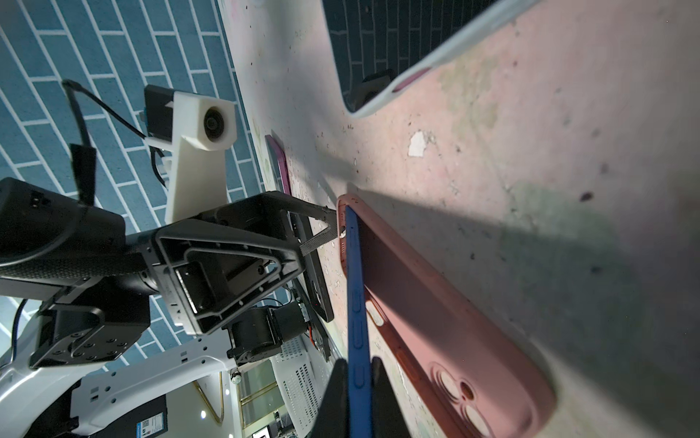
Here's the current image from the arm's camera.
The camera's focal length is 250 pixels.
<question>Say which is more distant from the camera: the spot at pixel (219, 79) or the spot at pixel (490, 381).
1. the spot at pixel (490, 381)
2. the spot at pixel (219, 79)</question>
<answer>2</answer>
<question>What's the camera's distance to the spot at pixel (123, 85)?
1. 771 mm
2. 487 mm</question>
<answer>2</answer>
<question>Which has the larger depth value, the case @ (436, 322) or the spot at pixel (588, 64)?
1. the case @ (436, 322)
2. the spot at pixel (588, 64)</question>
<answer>1</answer>
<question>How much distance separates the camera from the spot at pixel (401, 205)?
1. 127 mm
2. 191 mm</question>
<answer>1</answer>
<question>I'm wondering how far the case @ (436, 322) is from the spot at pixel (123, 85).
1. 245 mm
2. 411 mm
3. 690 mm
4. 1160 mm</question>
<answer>3</answer>
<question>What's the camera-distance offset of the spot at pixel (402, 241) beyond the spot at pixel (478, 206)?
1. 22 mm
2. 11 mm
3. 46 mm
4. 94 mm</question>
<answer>3</answer>
